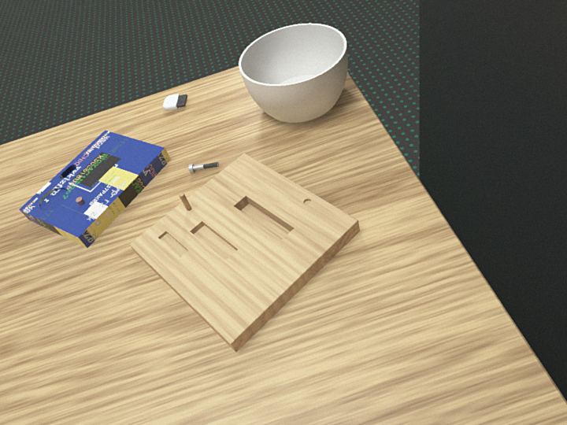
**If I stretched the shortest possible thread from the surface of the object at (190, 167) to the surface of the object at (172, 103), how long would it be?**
roughly 134 millimetres

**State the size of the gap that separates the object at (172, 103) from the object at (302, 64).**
roughly 110 millimetres

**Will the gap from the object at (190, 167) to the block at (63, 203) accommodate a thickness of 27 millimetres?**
yes

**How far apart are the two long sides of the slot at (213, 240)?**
roughly 17 millimetres

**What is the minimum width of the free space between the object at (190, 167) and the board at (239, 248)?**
roughly 23 millimetres

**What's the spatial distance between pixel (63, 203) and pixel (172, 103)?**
roughly 211 millimetres

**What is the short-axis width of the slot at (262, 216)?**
roughly 18 millimetres

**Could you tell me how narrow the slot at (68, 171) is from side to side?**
roughly 13 millimetres

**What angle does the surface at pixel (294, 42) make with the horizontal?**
roughly 84 degrees

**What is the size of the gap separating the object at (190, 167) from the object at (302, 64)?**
roughly 89 millimetres

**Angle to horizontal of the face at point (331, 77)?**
roughly 88 degrees

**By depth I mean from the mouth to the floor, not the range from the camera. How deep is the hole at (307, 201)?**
roughly 3 millimetres

